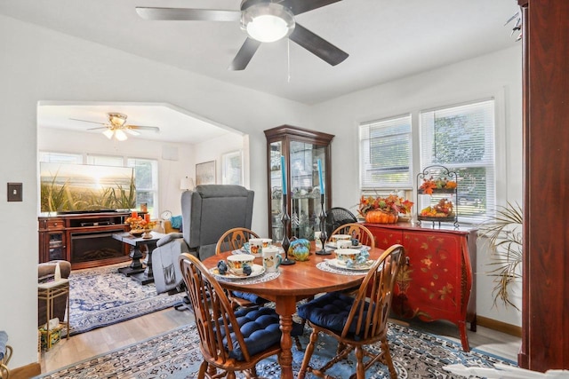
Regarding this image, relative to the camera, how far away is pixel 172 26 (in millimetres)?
2113

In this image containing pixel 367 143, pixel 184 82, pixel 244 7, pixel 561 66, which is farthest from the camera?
pixel 367 143

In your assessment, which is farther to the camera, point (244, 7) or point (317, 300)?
point (317, 300)

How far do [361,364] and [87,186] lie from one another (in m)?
5.72

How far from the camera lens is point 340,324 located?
157cm

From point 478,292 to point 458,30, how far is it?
235 cm

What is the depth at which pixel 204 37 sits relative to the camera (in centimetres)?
227

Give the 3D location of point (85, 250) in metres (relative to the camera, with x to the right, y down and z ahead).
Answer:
(-3.53, 1.09, 4.92)

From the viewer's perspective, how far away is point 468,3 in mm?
1884

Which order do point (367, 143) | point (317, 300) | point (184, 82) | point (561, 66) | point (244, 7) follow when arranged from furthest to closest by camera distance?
point (367, 143) → point (184, 82) → point (317, 300) → point (244, 7) → point (561, 66)

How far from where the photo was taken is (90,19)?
2018 mm

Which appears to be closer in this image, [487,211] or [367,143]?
[487,211]

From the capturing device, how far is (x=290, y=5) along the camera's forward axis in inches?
57.0

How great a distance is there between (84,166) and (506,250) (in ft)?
21.5

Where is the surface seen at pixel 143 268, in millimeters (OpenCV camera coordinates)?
(-2293, 1288, 4500)

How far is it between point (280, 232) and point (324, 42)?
236cm

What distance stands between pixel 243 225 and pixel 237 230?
0.61 m

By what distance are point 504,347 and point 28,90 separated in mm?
4158

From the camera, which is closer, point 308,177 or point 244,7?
point 244,7

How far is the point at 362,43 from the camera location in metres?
2.37

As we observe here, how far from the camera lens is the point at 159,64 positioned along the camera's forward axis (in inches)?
107

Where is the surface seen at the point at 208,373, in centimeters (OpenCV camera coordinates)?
(-43, 105, 158)

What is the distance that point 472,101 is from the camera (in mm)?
2697
